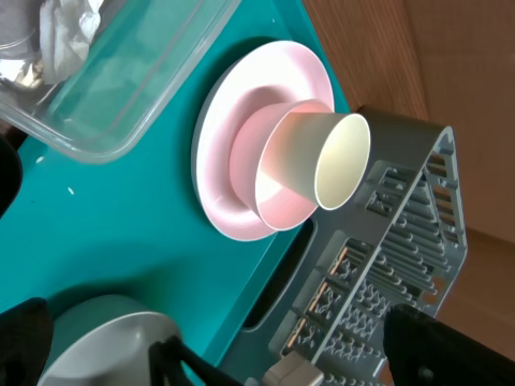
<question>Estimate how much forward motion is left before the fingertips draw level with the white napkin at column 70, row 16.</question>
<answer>11.6 cm</answer>
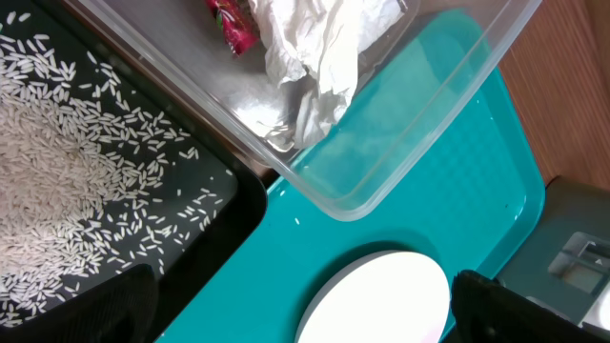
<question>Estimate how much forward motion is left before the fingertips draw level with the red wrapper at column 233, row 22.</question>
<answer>10.6 cm</answer>
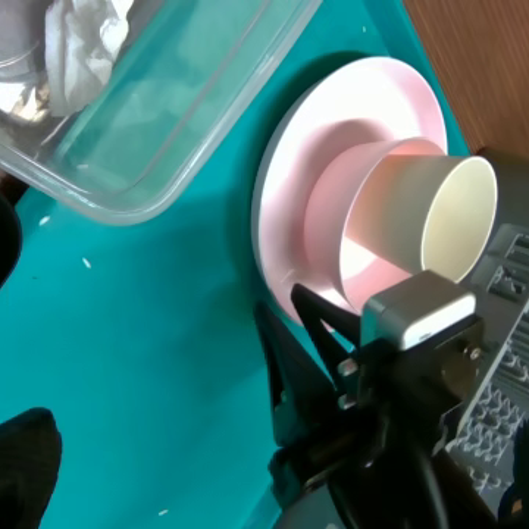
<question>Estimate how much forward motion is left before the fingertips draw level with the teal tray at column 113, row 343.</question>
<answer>14.3 cm</answer>
